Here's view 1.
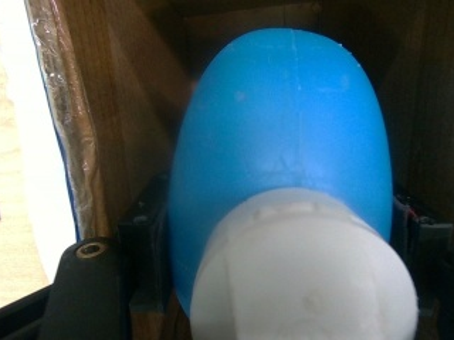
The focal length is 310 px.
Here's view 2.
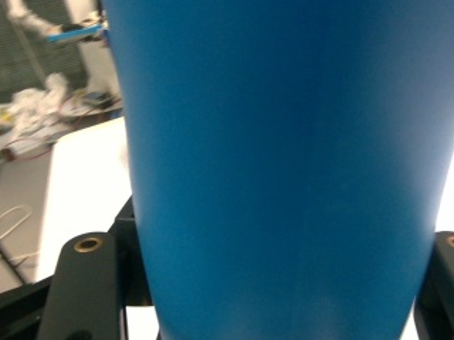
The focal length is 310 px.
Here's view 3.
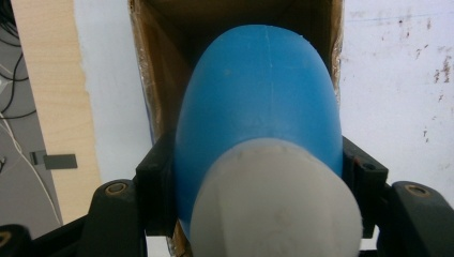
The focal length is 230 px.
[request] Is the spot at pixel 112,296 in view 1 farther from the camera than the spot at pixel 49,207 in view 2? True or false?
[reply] False
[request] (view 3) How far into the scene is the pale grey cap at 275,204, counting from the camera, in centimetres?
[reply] 5.0 centimeters
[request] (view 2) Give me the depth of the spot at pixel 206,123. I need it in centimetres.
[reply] 4.3 centimeters
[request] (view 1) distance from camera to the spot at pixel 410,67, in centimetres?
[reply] 9.6 centimeters
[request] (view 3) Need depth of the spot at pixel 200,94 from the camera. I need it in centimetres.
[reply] 7.5 centimeters
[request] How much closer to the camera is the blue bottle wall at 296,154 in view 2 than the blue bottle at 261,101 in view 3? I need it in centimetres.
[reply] 2.7 centimeters
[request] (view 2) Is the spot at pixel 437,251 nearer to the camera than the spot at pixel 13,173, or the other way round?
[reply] The spot at pixel 437,251
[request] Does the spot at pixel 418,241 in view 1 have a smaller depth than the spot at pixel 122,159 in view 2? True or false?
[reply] True
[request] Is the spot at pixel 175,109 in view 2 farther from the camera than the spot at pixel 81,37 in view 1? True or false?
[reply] False
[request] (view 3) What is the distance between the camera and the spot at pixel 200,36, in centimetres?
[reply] 23.6 centimeters
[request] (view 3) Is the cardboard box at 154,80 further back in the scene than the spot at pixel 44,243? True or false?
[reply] True
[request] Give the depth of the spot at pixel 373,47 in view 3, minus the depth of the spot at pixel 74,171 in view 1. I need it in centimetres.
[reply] 19.4 centimeters
